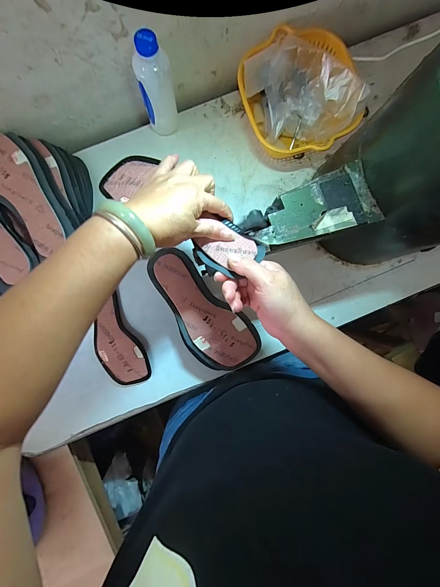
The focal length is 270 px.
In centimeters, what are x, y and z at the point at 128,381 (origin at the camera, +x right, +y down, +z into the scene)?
(-17.7, 17.1, 52.3)

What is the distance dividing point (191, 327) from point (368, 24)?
68.6cm

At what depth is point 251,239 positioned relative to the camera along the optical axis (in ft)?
1.139

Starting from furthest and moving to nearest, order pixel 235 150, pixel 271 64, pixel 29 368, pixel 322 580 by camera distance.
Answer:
pixel 235 150 → pixel 271 64 → pixel 322 580 → pixel 29 368

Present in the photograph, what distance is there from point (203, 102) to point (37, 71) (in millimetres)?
297

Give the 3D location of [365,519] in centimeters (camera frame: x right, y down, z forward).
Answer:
(14.6, 22.7, 27.2)

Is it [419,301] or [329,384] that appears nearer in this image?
[329,384]

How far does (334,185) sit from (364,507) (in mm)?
372

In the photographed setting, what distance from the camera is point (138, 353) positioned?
1.690 ft

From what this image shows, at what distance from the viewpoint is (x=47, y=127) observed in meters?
0.490

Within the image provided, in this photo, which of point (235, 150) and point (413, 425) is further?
point (235, 150)

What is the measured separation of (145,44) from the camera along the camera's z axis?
37.9cm

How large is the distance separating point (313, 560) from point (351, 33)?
0.837 metres

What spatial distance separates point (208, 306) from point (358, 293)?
1.019 ft

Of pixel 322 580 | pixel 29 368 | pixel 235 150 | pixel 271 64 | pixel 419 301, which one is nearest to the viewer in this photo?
pixel 29 368

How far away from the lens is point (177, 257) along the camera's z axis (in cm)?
48.0

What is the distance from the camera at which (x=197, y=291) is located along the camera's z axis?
1.544 feet

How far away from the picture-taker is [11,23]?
331mm

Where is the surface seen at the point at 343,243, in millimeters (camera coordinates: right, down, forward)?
(241, -98, 529)

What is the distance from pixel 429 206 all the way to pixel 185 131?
1.479ft

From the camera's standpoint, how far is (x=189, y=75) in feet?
1.648

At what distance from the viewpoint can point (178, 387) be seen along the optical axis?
532mm
